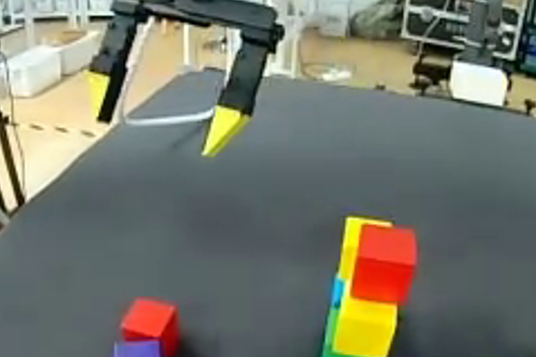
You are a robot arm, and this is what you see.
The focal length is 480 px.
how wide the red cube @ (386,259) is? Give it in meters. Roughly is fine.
Roughly 0.03 m

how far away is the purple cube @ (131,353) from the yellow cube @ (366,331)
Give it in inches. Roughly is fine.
Roughly 6 in

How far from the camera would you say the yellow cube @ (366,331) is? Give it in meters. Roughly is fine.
Roughly 0.24 m

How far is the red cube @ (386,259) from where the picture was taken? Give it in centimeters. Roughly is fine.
Roughly 24 cm

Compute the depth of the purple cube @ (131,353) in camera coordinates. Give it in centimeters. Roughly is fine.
Roughly 27 cm

